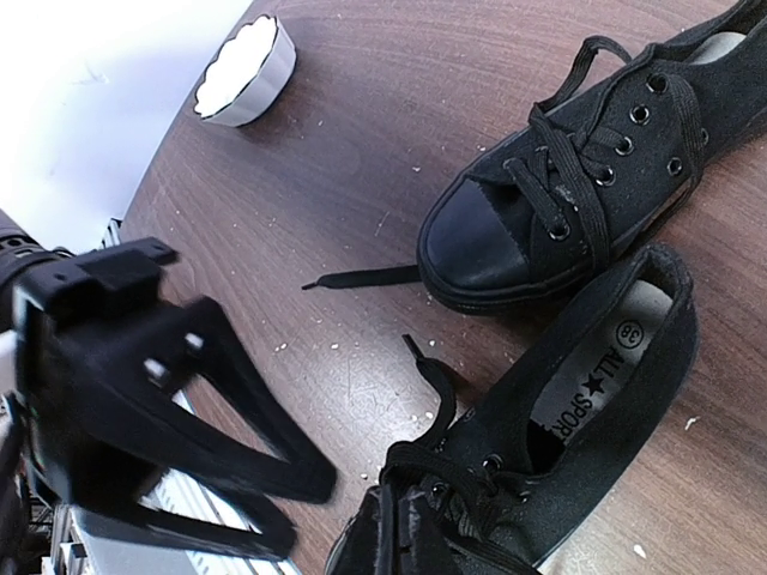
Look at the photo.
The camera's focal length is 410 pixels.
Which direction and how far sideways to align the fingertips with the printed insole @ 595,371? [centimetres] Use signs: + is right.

+9.1

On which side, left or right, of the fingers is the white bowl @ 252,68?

left

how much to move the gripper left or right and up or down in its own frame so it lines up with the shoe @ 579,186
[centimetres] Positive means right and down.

(+7.9, -6.2)

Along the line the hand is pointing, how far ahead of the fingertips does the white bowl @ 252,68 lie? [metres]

0.358

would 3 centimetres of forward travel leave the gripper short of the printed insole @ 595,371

yes

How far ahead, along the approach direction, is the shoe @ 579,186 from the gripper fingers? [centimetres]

9.8

